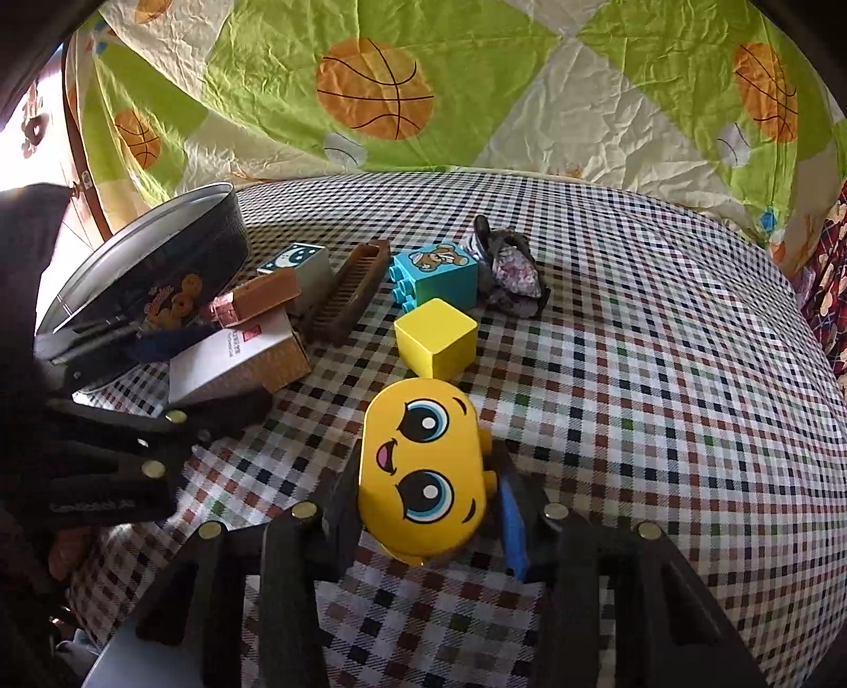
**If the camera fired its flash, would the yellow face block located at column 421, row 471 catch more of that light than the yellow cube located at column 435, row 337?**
yes

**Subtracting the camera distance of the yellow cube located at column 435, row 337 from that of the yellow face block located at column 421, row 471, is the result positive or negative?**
negative

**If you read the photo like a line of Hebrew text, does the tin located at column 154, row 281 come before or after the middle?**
after

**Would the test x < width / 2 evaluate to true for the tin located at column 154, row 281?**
yes

